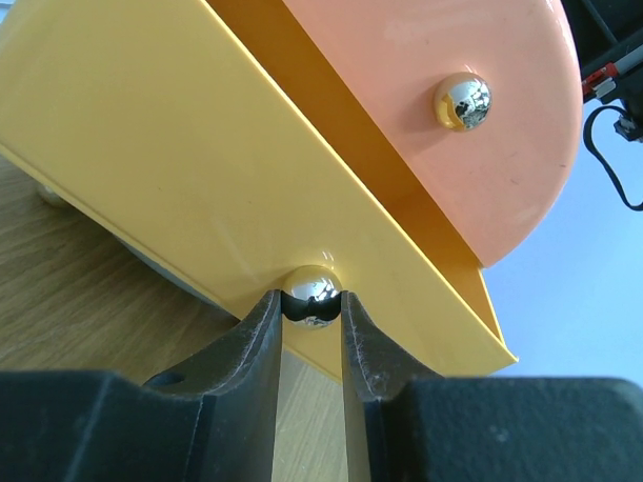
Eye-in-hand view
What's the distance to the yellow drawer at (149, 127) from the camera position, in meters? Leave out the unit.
0.115

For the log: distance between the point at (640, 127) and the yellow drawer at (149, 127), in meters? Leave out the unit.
0.278

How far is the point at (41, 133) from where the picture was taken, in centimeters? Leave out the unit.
11.4

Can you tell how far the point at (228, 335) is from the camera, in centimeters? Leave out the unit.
10.1

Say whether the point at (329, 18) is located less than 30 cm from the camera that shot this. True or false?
True

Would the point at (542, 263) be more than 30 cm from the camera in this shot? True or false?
True

